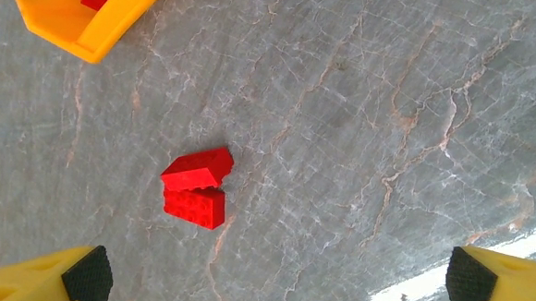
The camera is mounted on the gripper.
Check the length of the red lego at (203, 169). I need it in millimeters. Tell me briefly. A ruler laid along the red lego at (203, 169) would read about 70 millimeters.
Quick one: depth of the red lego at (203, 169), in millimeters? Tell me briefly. The distance between the lens and the red lego at (203, 169) is 312 millimeters.
